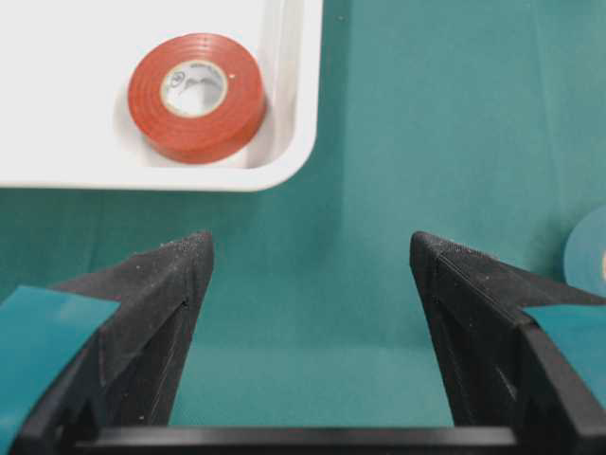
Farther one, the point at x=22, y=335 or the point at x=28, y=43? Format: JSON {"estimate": "point at x=28, y=43"}
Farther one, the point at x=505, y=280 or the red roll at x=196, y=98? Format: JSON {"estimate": "red roll at x=196, y=98"}
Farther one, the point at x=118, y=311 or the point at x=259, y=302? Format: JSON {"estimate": "point at x=259, y=302"}
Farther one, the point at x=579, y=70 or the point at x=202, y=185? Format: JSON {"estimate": "point at x=579, y=70"}
